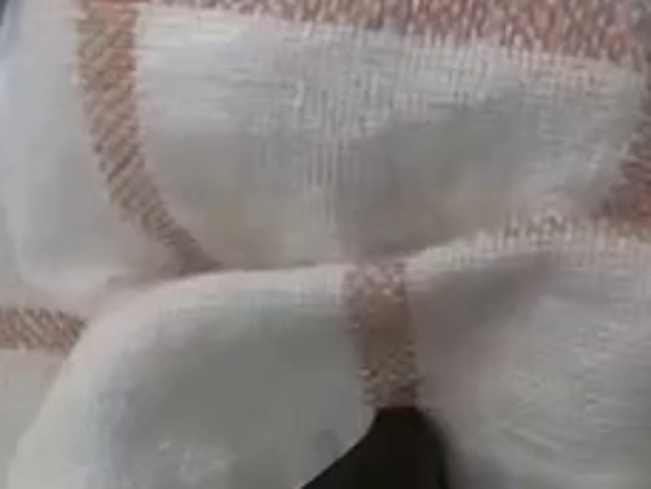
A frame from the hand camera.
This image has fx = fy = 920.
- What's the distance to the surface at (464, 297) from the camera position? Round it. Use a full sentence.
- Along the camera's viewing axis, the surface at (464, 297) is 10 centimetres out.
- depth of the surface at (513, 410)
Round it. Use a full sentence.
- The surface at (513, 410) has a depth from the camera of 10 centimetres.
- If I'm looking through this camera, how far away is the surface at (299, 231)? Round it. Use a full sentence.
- The camera depth at the surface at (299, 231) is 11 centimetres.
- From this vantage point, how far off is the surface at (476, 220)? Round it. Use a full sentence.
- From the lens, the surface at (476, 220) is about 11 centimetres away.
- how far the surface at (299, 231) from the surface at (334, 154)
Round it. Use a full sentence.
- Measured in 3D, the distance from the surface at (299, 231) to the surface at (334, 154) is 1 centimetre.
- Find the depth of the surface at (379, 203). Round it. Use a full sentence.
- The surface at (379, 203) appears at a camera distance of 11 centimetres.
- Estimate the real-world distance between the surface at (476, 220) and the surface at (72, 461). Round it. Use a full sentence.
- Measured point to point, the surface at (476, 220) and the surface at (72, 461) are 6 centimetres apart.
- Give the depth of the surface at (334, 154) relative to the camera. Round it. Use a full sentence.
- In this image, the depth of the surface at (334, 154) is roughly 11 centimetres.
